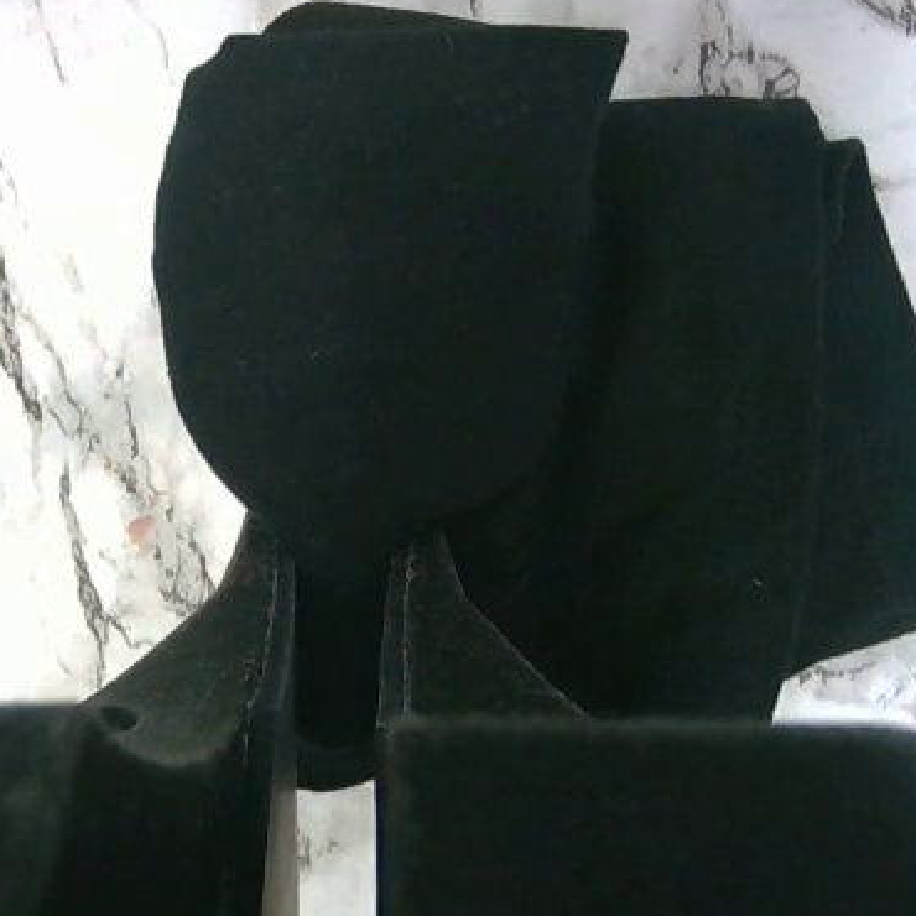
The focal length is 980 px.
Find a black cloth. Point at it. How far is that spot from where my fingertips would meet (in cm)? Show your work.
Where the fingertips would meet: pixel (360, 537), depth ~ 14.9 cm
Black cloth: pixel (479, 298), depth ~ 11.5 cm
Forward = object depth - fingertip depth = 11.5 - 14.9 = -3.4 cm
Right of the fingertips ~ 1.5 cm
Down from the fingertips ~ -3.3 cm
Total distance = sqrt(forward**2 + right**2 + down**2) = sqrt((-3.4)**2 + 1.5**2 + (-3.3)**2) = 5.0 cm
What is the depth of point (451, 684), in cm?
8.3
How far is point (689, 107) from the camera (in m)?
0.14
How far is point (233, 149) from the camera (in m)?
0.12
